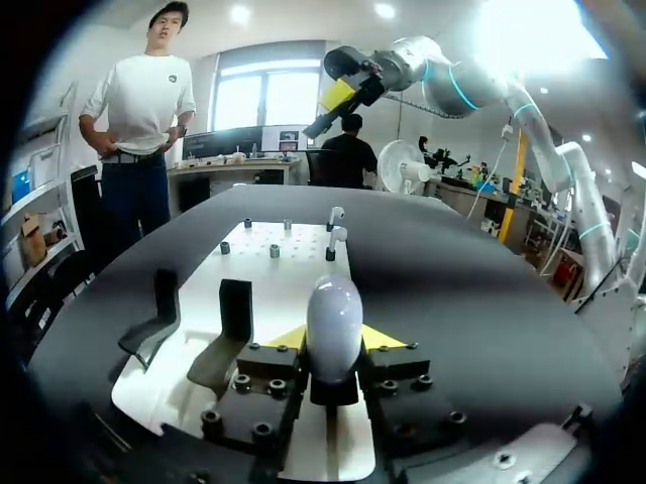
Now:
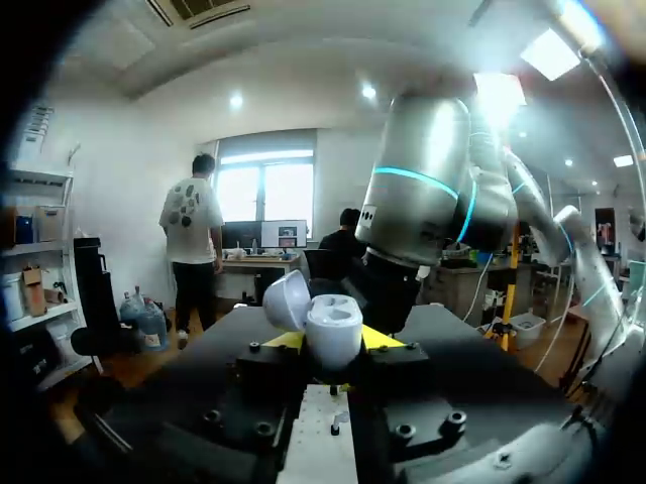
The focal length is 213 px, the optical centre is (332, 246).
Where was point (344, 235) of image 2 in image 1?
[348, 138]
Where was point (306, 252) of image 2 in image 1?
[307, 152]
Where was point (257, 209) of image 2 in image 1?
[259, 115]
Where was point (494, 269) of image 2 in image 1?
[493, 199]
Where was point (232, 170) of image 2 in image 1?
[233, 81]
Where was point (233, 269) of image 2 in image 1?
[232, 173]
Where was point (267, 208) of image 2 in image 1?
[269, 114]
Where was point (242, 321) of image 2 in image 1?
[241, 193]
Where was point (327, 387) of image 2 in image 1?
[323, 228]
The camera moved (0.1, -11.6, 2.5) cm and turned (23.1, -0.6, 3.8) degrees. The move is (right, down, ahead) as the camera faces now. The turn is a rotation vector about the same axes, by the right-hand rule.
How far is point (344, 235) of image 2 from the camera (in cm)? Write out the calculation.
Same point in image 1: (348, 138)
Lens distortion: too large to triangulate
Depth ≈ 185.5 cm
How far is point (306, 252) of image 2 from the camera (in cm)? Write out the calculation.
Same point in image 1: (307, 152)
Lens distortion: too large to triangulate
Depth ≈ 177.3 cm
